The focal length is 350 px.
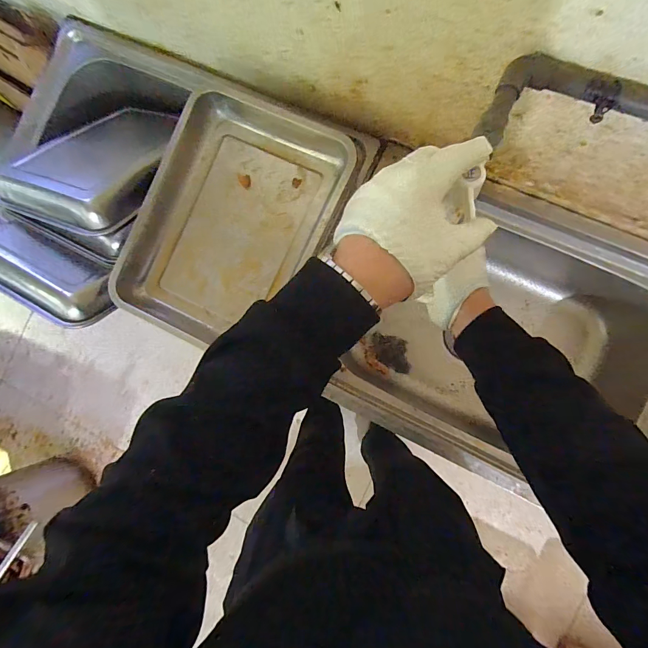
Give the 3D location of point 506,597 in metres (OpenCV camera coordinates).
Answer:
(0.618, 0.924, 1.197)

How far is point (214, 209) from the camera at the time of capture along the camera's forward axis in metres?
0.60

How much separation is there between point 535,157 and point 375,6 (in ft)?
0.93

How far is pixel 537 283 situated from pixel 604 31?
20.03 inches

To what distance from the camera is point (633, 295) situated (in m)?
0.61

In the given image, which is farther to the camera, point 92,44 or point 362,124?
point 92,44

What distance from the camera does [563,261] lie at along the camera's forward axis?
0.69m

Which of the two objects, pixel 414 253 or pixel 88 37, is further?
pixel 88 37

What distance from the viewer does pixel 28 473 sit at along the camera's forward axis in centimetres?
138.7

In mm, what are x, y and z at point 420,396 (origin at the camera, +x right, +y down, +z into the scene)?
(211, 157, 769)

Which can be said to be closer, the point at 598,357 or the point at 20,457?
the point at 598,357

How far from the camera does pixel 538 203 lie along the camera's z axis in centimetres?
58.4

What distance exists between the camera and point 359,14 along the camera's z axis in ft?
1.31

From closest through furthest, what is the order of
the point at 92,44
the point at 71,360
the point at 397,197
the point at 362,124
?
1. the point at 397,197
2. the point at 362,124
3. the point at 92,44
4. the point at 71,360

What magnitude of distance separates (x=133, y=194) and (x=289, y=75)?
32.6 centimetres

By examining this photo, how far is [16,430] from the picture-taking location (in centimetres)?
150.5

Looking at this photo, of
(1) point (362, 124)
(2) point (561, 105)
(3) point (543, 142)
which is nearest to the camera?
(2) point (561, 105)

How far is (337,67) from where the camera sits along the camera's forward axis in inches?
19.55

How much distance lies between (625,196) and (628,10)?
272 mm

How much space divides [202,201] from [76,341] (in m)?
1.20

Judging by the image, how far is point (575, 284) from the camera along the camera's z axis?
0.69 meters

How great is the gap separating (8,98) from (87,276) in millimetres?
1280

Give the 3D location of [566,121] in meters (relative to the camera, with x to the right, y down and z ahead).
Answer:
(0.281, -0.234, 0.410)
